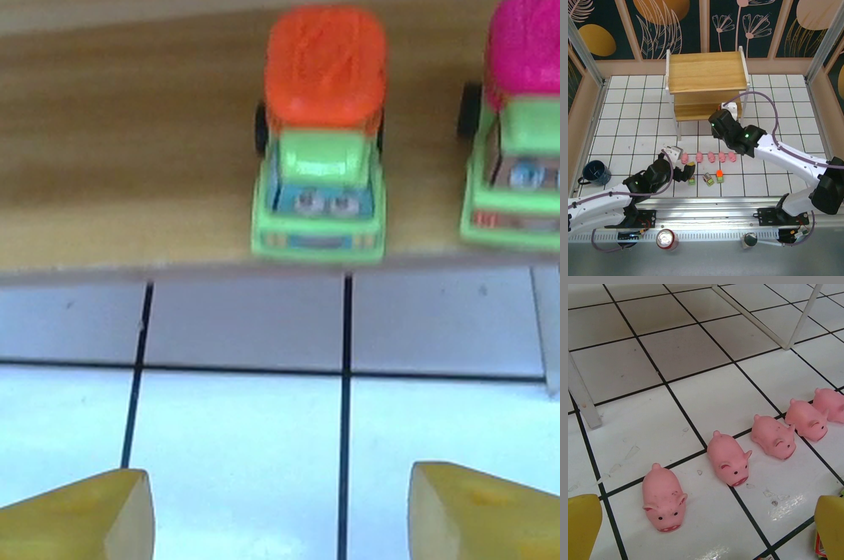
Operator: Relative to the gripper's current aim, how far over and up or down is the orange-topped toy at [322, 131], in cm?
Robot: Right by 1.0cm, up by 3.5cm.
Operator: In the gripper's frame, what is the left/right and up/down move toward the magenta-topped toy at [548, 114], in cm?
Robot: Right by 5.3cm, up by 4.0cm.
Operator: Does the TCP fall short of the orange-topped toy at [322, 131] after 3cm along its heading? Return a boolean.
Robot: True
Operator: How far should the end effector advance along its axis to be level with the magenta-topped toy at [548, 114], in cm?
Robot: 5.9cm.
